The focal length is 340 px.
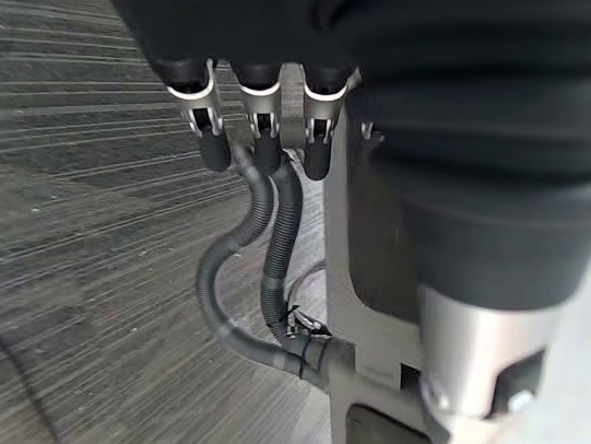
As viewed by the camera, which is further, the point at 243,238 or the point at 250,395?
the point at 250,395

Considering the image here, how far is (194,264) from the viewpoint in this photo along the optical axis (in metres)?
0.88

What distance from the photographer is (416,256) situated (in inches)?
2.74

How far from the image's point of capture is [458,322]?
0.07 m

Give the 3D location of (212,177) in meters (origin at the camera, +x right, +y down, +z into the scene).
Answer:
(-0.211, -0.112, 0.891)

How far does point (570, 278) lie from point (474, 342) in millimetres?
21

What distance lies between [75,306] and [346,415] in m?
0.59

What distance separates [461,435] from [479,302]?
3.3 centimetres

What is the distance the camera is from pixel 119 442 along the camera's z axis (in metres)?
0.78

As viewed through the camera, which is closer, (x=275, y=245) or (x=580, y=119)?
(x=580, y=119)

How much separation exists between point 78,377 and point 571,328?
2.689ft

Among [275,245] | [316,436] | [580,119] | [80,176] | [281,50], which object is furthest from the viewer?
[316,436]

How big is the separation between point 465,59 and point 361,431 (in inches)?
14.45

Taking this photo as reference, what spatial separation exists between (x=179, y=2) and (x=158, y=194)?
0.77 m

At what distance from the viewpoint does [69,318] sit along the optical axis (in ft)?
2.22

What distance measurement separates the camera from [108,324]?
0.73 meters

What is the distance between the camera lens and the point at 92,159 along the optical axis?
26.66 inches

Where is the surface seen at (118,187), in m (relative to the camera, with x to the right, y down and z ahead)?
(-0.356, -0.068, 0.719)

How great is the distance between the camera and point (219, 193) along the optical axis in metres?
0.92

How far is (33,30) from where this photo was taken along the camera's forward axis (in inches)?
22.84

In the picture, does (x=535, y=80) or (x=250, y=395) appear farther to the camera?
(x=250, y=395)

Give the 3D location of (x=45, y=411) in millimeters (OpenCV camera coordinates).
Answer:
(-472, 359, 659)

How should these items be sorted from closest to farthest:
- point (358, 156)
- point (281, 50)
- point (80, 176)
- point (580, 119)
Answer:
point (580, 119), point (281, 50), point (358, 156), point (80, 176)
